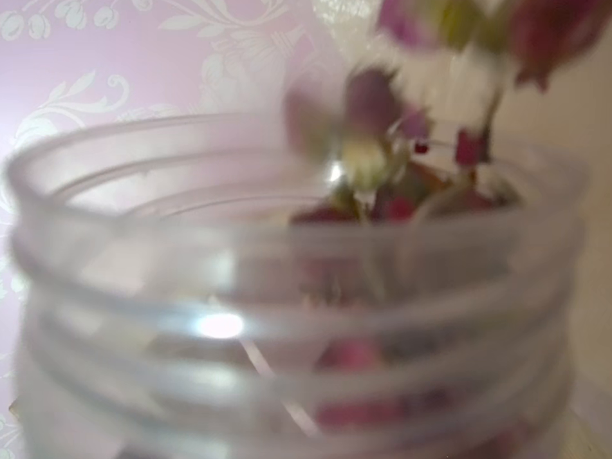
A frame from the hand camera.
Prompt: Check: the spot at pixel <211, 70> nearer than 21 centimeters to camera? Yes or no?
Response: no

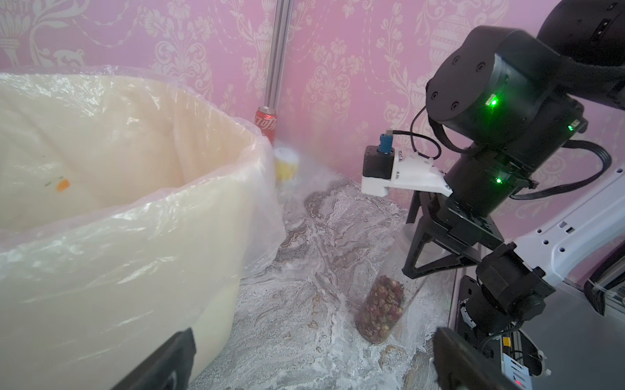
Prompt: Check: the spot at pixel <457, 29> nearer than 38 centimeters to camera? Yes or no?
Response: no

